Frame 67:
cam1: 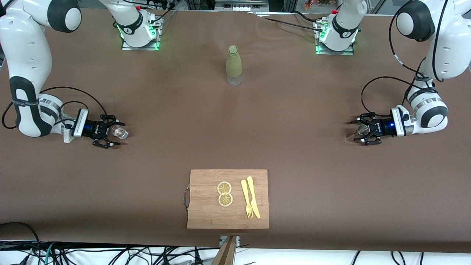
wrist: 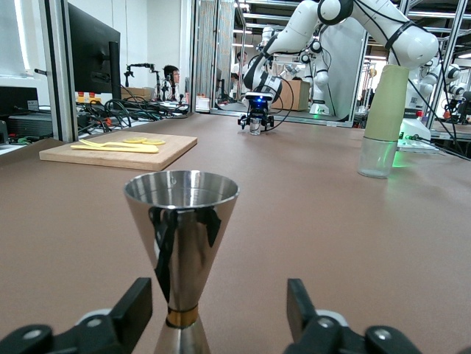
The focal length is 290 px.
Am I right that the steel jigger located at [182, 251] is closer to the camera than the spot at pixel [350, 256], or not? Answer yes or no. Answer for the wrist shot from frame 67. Yes.
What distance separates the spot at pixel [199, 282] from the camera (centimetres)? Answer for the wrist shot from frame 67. About 12.4cm.
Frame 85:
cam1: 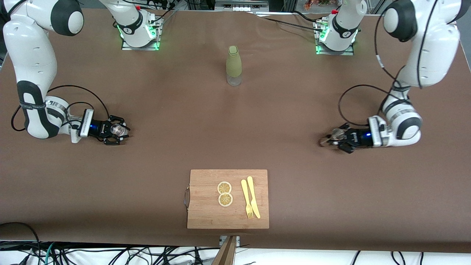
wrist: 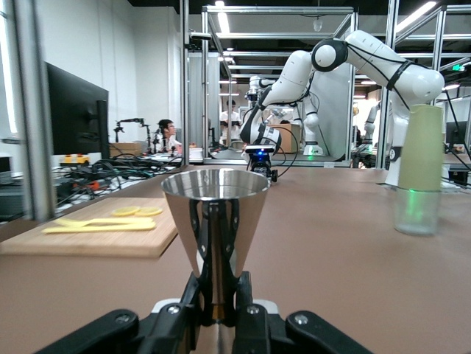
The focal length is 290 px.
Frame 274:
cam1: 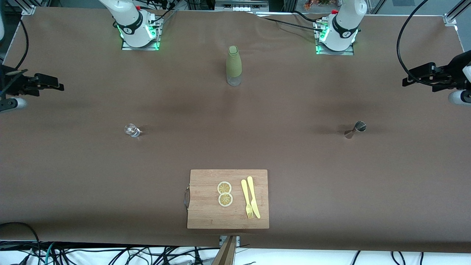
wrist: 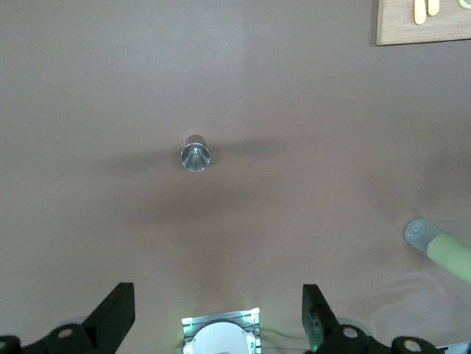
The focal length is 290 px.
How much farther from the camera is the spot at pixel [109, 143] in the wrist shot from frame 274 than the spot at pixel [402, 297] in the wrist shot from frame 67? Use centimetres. 31.5cm.
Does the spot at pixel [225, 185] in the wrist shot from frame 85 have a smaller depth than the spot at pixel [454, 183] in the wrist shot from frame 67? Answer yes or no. Yes.
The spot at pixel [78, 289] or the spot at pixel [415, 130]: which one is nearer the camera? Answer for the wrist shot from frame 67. The spot at pixel [78, 289].
